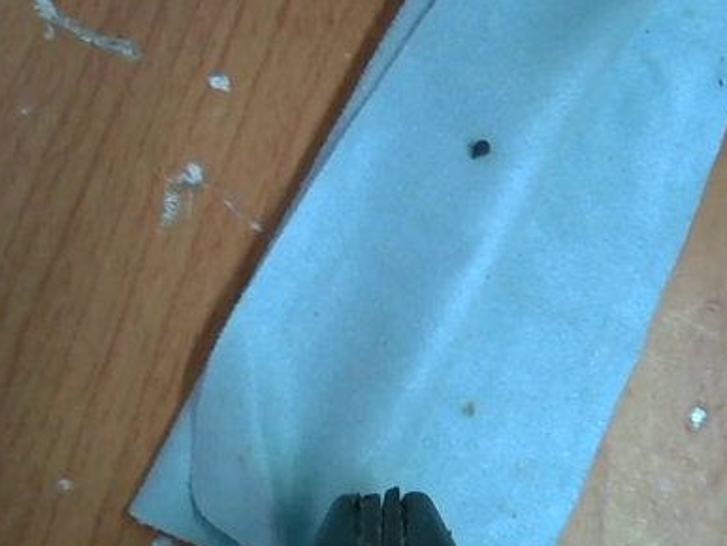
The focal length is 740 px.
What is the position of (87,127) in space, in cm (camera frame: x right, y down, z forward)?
(-4.5, -2.4, 12.0)

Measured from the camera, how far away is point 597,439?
4.54 inches

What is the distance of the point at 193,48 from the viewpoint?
0.12m

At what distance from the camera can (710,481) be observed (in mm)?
116

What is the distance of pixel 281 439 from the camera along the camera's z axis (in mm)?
107

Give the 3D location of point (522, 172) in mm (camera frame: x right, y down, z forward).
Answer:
(25, -16, 115)

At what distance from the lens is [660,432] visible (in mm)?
117

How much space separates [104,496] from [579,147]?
92 millimetres

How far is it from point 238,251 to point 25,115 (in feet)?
0.14

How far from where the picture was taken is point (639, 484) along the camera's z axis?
115 millimetres

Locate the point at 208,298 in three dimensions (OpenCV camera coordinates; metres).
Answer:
(-0.024, 0.004, 0.116)

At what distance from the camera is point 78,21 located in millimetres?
123

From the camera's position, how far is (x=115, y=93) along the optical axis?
0.397ft

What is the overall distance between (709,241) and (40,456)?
112 millimetres

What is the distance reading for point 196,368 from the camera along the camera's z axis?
0.11 meters

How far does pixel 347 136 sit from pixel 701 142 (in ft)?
0.20
